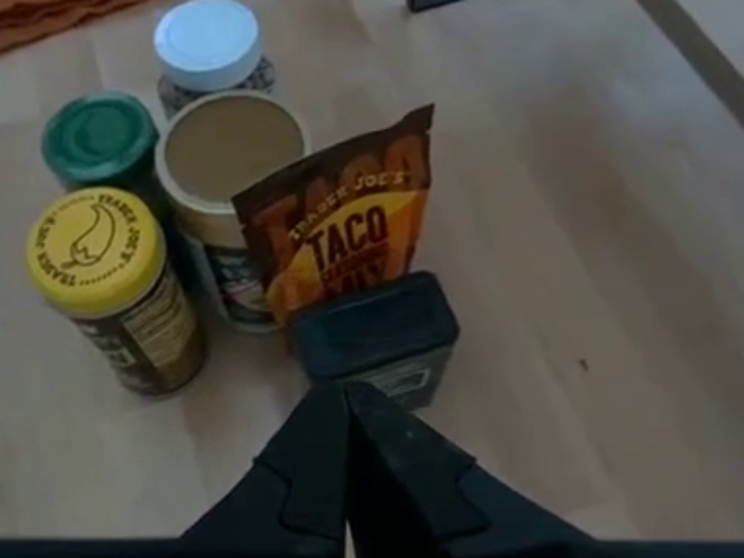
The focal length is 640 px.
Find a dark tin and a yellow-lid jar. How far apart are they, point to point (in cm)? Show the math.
Dark tin: at (380, 331), depth ≈ 23.3 cm
Yellow-lid jar: at (100, 253), depth ≈ 22.3 cm
Difference across the image ≈ 10.4 cm
Depth difference = 23.3 - 22.3 = 1.0 cm
Total distance = sqrt(difference across the image^2 + depth difference^2) = sqrt(10.4^2 + 1.0^2) = 10.4 cm
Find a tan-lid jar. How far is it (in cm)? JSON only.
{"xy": [235, 145], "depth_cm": 24.0}
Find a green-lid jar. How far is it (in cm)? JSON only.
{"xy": [102, 139], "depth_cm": 24.9}
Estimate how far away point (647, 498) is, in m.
0.277
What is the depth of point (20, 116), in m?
0.405
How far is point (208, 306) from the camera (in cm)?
33.4
